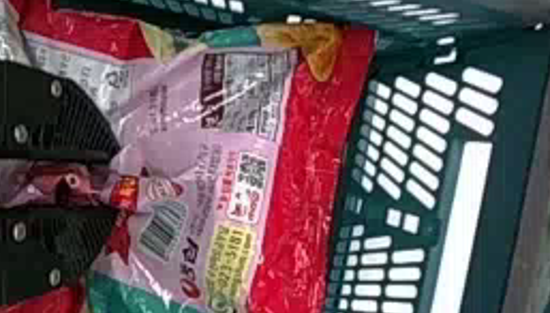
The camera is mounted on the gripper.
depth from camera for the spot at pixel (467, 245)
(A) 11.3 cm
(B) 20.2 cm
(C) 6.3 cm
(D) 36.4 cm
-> D
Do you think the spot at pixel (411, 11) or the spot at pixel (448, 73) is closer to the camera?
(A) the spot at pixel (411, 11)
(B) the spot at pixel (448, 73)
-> A
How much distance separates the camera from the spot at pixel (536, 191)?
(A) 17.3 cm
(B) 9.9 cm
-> A
